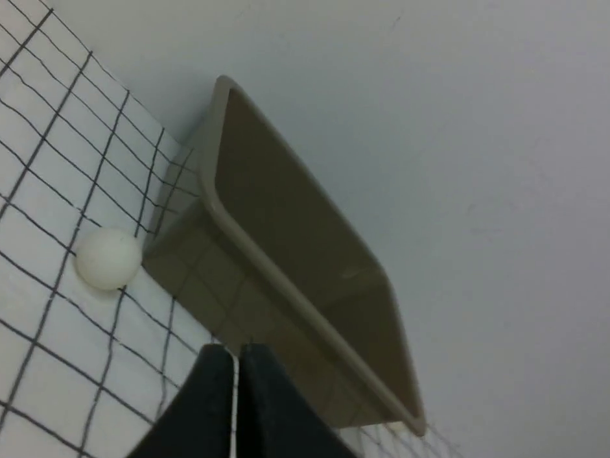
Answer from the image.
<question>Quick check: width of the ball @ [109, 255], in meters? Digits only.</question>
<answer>0.038</answer>
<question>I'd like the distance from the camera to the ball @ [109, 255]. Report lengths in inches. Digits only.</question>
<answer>13.8</answer>
